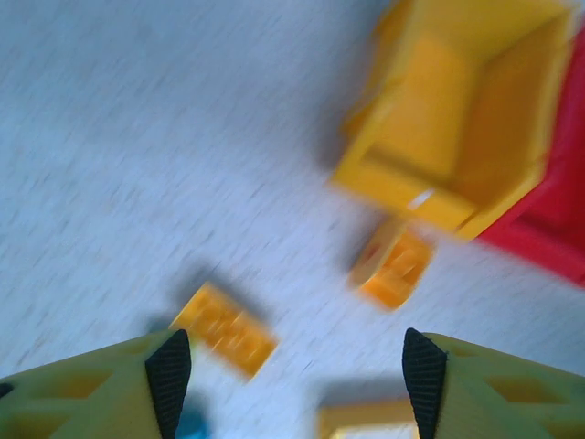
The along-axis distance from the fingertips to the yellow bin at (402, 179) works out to 16 centimetres.
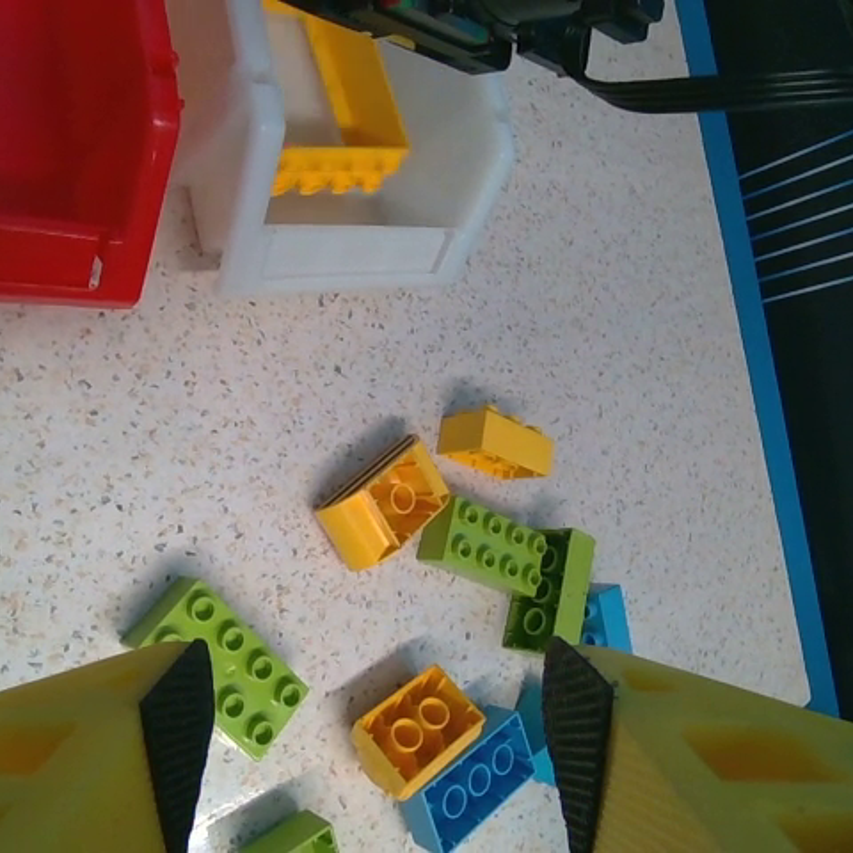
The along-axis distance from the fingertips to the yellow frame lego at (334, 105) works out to 29 centimetres.
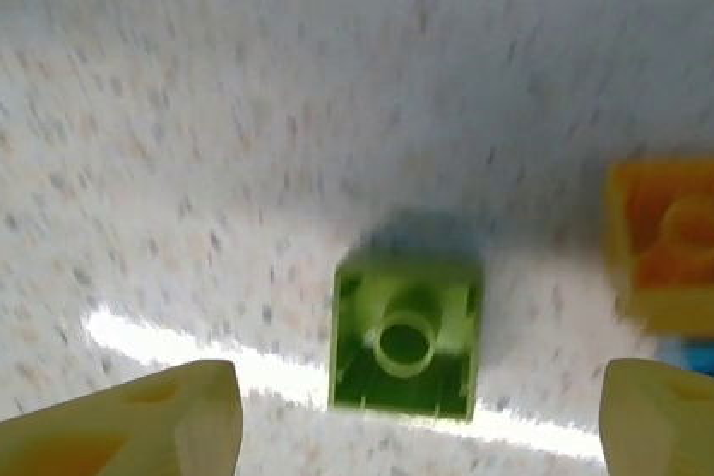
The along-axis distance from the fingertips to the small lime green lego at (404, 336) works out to 4 centimetres.
